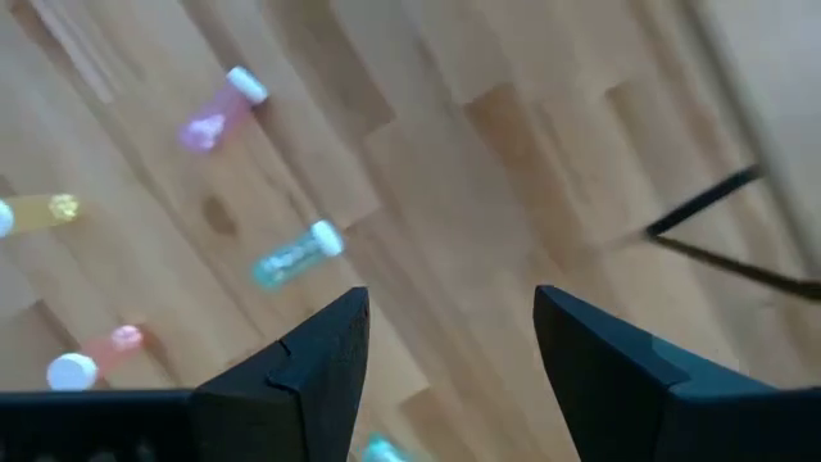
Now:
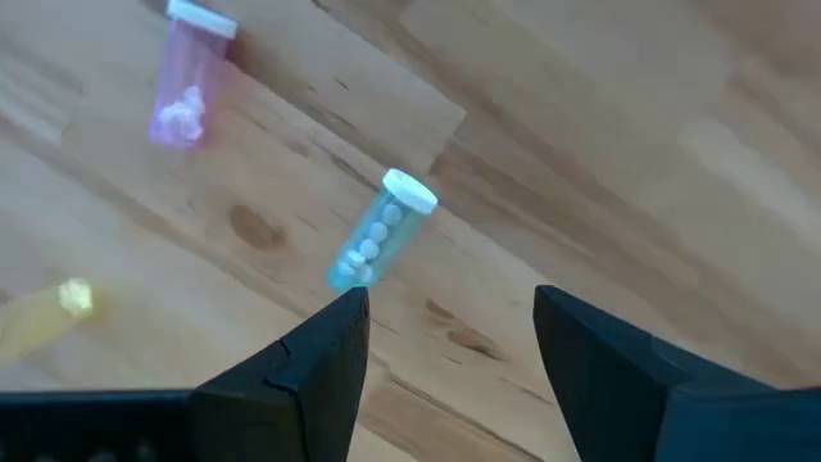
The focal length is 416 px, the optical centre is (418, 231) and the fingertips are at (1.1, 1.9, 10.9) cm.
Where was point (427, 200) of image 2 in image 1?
[334, 248]
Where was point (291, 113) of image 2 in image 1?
[276, 159]
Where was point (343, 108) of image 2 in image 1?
[309, 171]
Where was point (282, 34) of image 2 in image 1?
[293, 115]
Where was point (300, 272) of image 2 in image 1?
[235, 256]
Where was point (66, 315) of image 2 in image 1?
[49, 215]
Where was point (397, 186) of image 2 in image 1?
[319, 233]
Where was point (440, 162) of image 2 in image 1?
[353, 228]
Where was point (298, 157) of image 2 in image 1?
[266, 185]
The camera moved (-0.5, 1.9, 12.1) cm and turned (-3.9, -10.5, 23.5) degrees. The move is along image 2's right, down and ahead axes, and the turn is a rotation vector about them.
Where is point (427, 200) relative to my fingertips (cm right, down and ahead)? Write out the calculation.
In image 1: (334, 248)
Lens distortion: small
With the camera's turn undone = (334, 248) rotated by (3.9, 10.5, -23.5) degrees = (417, 236)
Disparity in y = 236 − 200 = 36 px
Pixels from centre = 236 − 231 = 5 px
Depth = (focal length × move down − pixels from centre × move ahead) / disparity = (416 × 1.9 − 5 × 12.1) / 36 = (790.4 − 60.5) / 36 = 729.9 / 36 = 20.3 cm
Right of the camera = (x − centre x) × depth / focal length = (427 − 418) × 20.3 / 416 = 0.4 cm
Down from the camera = (y − centre y) × depth / focal length = (200 − 231) × 20.3 / 416 = -1.5 cm
From the fingertips = (right, down, depth) − fingertips = (0.4, -1.5, 20.3) − (1.1, 1.9, 10.9) = (-0.7, -3.4, 9.4) cm
Is that point where the fingertips would close? no
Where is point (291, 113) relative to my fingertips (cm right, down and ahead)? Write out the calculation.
In image 1: (276, 159)
Lens distortion: small
With the camera's turn undone = (276, 159) rotated by (3.9, 10.5, -23.5) degrees = (333, 180)
Disparity in y = 180 − 113 = 67 px
Pixels from centre = 180 − 231 = -51 px
Depth = (focal length × move down − pixels from centre × move ahead) / disparity = (416 × 1.9 − (-51) × 12.1) / 67 = (790.4 − (-617.1)) / 67 = 1407.5 / 67 = 21.0 cm
Right of the camera = (x − centre x) × depth / focal length = (291 − 418) × 21.0 / 416 = -6.4 cm
Down from the camera = (y − centre y) × depth / focal length = (113 − 231) × 21.0 / 416 = -6.0 cm
From the fingertips = (right, down, depth) − fingertips = (-6.4, -6.0, 21.0) − (1.1, 1.9, 10.9) = (-7.5, -7.9, 10.1) cm
Is that point where the fingertips would close? no
